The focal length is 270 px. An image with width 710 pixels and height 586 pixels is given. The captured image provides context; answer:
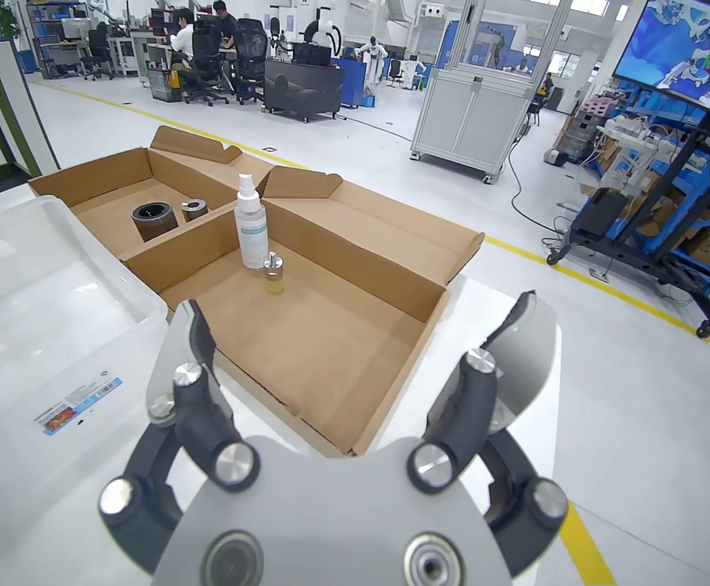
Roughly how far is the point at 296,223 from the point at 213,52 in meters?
5.152

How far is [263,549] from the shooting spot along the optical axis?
0.045 meters

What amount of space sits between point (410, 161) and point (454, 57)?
1.010 m

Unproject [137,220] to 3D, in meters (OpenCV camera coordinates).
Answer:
(-0.277, -0.084, 0.352)

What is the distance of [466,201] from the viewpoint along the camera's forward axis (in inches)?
90.62

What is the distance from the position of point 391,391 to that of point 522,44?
12.733ft

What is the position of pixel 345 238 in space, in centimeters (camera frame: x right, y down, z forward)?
(0.3, -6.1, 37.6)

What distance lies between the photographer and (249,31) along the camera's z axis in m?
3.809

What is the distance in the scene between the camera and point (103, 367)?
0.201 m

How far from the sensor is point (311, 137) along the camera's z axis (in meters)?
3.125

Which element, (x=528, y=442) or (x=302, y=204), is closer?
(x=528, y=442)

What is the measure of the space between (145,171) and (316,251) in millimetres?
449

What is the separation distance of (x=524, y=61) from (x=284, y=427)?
12.662 feet

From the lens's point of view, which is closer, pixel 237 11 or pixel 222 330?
pixel 222 330

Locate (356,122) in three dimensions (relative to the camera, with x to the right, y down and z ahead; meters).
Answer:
(0.208, -2.542, 4.168)

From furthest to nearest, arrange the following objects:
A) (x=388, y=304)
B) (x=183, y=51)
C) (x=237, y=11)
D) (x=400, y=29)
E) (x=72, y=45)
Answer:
(x=400, y=29), (x=237, y=11), (x=72, y=45), (x=183, y=51), (x=388, y=304)

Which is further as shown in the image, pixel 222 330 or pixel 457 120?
pixel 457 120

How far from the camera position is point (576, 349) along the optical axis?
1.225 metres

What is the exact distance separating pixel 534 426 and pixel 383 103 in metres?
6.922

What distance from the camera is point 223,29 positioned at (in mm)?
3874

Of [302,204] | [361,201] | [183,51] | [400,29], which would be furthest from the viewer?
[400,29]

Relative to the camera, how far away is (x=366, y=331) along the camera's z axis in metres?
0.347

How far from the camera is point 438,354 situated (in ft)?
1.115
